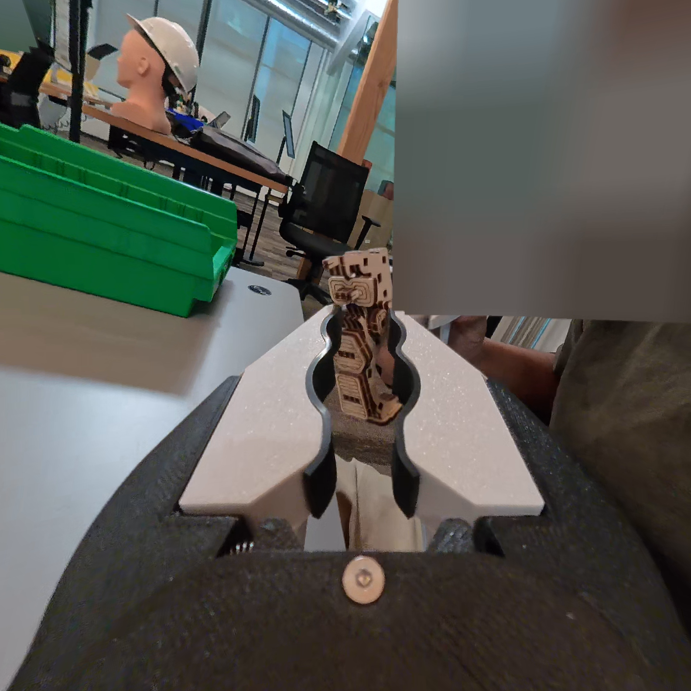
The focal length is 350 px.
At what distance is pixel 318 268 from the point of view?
245.4cm

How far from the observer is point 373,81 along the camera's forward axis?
2.354 meters

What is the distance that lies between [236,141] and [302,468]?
1.756m

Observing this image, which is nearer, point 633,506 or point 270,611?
point 270,611

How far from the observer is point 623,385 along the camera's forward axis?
213 mm

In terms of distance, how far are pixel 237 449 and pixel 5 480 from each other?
7.08 inches

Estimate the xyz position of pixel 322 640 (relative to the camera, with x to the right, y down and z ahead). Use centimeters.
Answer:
(-0.3, 3.7, 4.5)

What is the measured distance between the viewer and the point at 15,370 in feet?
0.805

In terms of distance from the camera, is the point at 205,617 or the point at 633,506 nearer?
the point at 205,617

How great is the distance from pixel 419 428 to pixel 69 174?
578mm

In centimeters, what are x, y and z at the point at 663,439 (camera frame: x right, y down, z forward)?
(17.6, 5.1, 18.0)

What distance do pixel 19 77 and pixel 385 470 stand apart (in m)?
3.422

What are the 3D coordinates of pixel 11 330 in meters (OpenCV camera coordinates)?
(-0.241, -0.011, 0.276)

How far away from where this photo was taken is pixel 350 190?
2.481 meters

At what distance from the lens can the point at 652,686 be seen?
39 millimetres

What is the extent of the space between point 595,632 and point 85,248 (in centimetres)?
41.1

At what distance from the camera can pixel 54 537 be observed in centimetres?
16.7

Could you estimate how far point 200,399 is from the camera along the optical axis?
0.279 metres

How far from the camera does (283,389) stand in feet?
0.300

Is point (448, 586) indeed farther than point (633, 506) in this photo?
No

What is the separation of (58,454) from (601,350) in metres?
0.347
